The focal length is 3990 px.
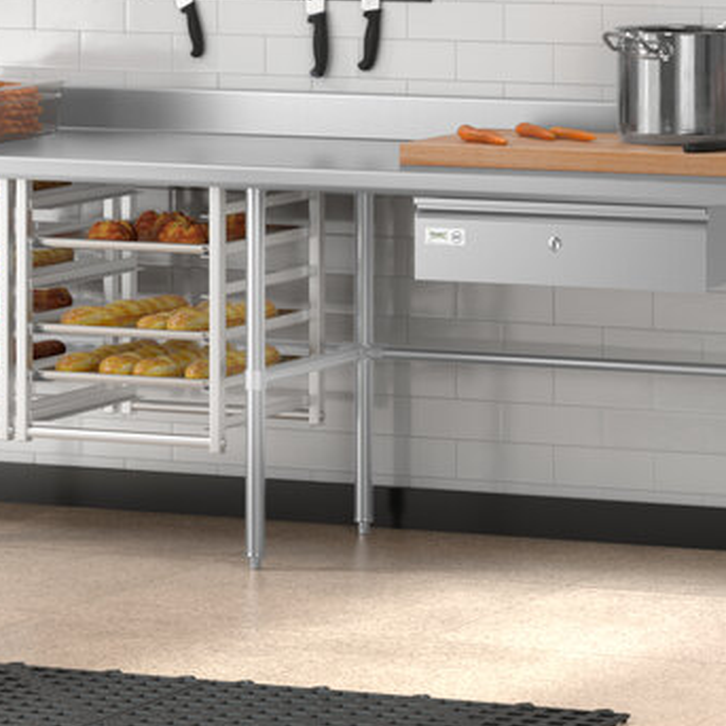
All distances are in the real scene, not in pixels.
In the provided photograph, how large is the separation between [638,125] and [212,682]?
1.76 m

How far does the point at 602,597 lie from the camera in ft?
28.2

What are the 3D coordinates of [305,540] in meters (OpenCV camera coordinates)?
(-0.14, 0.42, 9.53)

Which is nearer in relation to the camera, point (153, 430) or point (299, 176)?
point (299, 176)

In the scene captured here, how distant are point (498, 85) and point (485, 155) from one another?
38.2 inches

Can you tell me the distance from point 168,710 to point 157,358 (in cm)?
201

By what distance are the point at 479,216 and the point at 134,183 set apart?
0.84m

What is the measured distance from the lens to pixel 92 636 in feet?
26.4

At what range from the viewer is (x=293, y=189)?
8.75 metres

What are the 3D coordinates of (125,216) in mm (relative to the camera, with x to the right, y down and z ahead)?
(-589, -363, 9909)

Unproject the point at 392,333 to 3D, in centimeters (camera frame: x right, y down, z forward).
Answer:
(7, -7, 973)

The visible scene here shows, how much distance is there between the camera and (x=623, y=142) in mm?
8589

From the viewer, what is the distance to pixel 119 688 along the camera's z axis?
7.39m

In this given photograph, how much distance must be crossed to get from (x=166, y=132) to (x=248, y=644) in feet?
7.11

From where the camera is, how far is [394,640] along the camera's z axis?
7993 millimetres

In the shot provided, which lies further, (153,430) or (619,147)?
(153,430)

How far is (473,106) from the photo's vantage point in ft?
30.8

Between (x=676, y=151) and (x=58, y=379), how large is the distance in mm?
1606

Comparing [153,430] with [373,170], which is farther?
[153,430]

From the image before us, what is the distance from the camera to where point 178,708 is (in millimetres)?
7186

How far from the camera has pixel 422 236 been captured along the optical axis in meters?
8.43
